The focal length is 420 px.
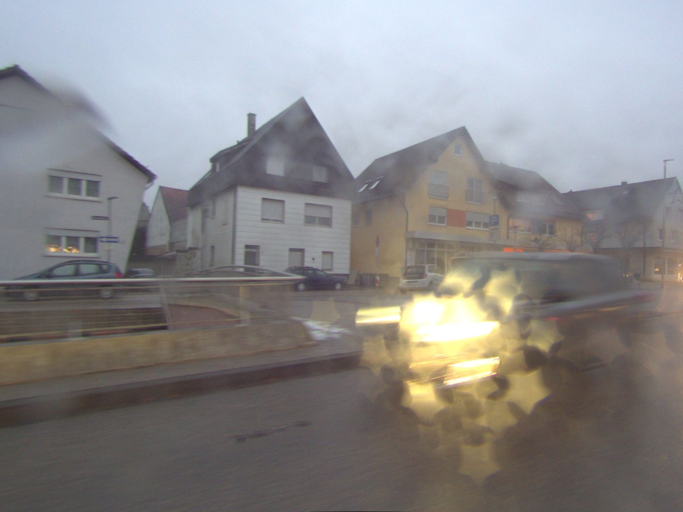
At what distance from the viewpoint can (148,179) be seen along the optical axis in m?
23.8

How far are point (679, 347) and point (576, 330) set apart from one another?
3.97m

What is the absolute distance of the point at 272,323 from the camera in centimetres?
616

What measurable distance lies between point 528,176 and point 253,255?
1303 inches

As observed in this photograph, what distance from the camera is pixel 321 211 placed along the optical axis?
99.7ft

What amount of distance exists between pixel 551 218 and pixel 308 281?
91.2 feet

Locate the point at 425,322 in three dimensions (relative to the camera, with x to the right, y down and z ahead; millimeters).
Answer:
(996, 755, 4898)

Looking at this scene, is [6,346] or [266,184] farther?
[266,184]

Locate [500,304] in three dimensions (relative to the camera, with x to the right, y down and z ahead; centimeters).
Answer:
(168, 49, 435)

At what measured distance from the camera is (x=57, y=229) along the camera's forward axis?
69.9 ft

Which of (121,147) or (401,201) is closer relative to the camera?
(121,147)

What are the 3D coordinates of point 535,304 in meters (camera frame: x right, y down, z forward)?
(2.04, 0.49, 4.35)

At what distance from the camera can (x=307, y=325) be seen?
25.2 feet

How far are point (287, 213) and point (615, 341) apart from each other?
82.4 ft

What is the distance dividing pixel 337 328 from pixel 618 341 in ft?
14.2

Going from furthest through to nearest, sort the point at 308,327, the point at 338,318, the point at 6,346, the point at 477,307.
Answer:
the point at 6,346, the point at 338,318, the point at 308,327, the point at 477,307

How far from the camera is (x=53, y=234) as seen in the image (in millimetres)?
21338

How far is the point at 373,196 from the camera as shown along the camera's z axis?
3578 centimetres

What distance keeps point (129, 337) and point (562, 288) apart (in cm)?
1201

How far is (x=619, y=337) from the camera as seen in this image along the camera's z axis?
5.17 m

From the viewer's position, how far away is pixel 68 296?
4965mm

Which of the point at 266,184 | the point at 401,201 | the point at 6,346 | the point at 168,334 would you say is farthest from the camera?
the point at 401,201
